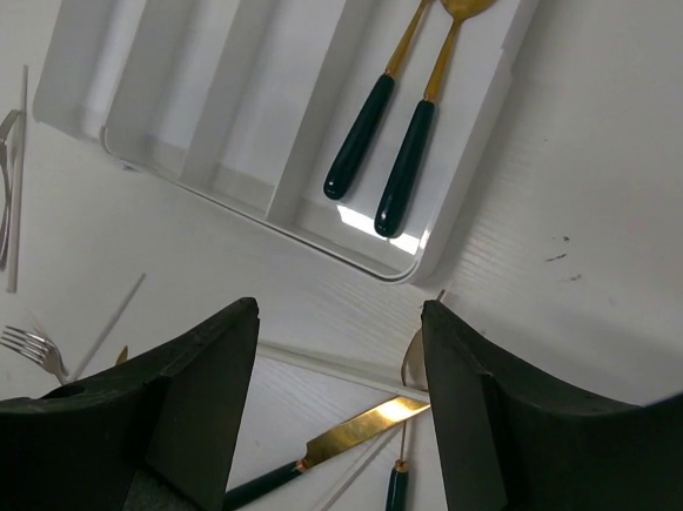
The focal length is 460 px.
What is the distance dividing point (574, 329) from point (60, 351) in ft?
1.427

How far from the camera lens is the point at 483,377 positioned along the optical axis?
0.083 meters

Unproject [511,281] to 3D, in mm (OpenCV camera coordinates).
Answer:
(97, 15, 260)

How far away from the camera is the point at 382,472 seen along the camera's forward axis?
11.36 inches

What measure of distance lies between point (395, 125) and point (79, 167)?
315mm

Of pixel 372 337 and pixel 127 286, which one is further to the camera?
pixel 127 286

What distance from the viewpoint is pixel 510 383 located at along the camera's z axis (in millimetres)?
80

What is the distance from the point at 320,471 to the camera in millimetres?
308

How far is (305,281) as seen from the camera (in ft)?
1.050

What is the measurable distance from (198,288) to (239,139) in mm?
119

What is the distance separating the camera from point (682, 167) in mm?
225

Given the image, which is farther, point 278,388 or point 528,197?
point 278,388

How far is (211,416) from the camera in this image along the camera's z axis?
0.105 metres

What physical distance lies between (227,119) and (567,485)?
0.333m

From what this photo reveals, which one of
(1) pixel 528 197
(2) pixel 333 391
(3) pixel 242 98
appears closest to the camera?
(1) pixel 528 197

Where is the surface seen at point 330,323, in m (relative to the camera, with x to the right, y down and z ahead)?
(-0.007, 0.045, 0.310)

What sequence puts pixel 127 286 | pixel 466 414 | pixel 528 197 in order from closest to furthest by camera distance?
1. pixel 466 414
2. pixel 528 197
3. pixel 127 286

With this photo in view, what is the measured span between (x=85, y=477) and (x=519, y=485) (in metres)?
0.057

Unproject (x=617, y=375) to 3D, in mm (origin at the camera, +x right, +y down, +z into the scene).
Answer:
(144, 62, 234)

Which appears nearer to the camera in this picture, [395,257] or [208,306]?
[395,257]

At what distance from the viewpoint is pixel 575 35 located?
0.249 meters

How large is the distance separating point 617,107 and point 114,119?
34.0 centimetres

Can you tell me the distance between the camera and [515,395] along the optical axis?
7.2 cm
